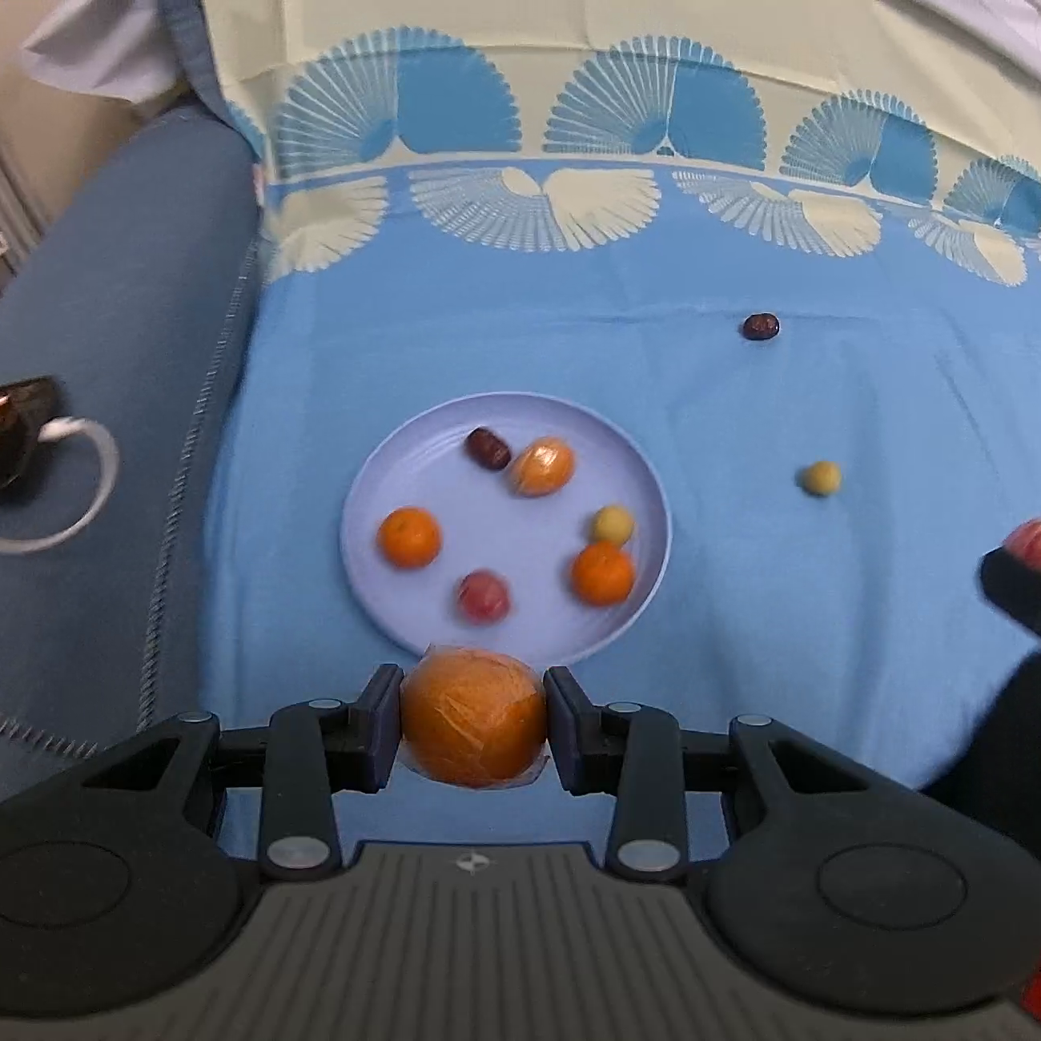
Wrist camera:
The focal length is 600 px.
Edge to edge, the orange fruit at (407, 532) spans 3.8 cm.
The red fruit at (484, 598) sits 32.9 cm from the camera.
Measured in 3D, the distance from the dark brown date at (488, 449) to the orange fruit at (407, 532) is 8.3 cm.
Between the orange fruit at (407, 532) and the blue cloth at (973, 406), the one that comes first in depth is the orange fruit.
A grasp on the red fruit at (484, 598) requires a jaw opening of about 2.9 cm.
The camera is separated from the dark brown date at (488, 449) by 38.8 cm.
